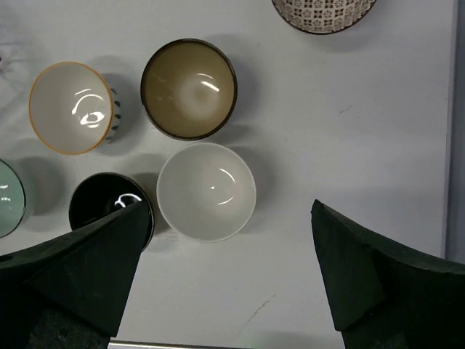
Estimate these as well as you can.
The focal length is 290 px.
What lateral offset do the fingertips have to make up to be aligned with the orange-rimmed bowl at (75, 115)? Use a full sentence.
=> Measured sideways from the fingers, the position of the orange-rimmed bowl at (75, 115) is 8.9 inches to the left.
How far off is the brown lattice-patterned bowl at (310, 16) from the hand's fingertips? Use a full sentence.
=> The brown lattice-patterned bowl at (310, 16) lies roughly 12.0 inches from the fingertips.
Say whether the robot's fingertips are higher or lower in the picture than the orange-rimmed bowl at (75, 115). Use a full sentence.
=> In the picture, the robot's fingertips appear lower than the orange-rimmed bowl at (75, 115).
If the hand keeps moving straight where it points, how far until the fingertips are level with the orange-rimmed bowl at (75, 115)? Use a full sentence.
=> Moving straight along its axis, the tool tip reaches the level of the orange-rimmed bowl at (75, 115) after 9.2 inches.
